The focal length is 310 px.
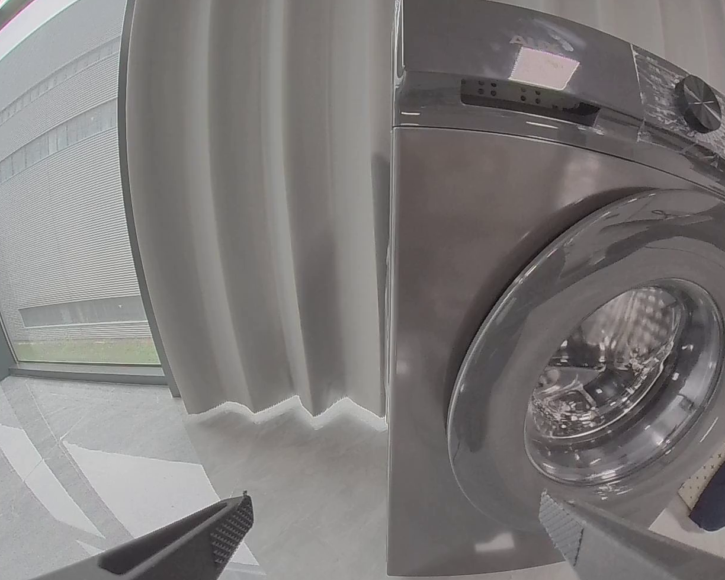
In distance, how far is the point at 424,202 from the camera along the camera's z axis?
0.25 m

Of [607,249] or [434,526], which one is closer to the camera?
[607,249]

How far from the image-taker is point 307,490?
2.167ft

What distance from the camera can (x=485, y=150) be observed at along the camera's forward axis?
0.743 ft

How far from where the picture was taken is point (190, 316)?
0.85 metres

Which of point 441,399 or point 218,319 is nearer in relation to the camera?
point 441,399

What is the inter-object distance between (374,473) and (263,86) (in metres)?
1.00

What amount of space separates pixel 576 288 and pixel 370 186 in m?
0.55

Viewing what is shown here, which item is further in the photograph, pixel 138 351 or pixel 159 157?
pixel 138 351

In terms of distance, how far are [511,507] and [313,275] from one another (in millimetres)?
668

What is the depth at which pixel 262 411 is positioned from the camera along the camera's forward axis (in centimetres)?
97.0

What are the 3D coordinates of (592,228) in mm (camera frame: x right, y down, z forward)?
(177, -55, 206)

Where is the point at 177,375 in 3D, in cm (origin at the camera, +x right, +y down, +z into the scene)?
(-57.8, 24.4, 86.0)

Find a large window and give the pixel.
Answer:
(47, 162)

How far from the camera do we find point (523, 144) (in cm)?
22.1

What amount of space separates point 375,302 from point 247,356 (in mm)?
411

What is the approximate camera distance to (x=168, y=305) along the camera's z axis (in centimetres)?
81.4

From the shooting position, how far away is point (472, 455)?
10.82 inches
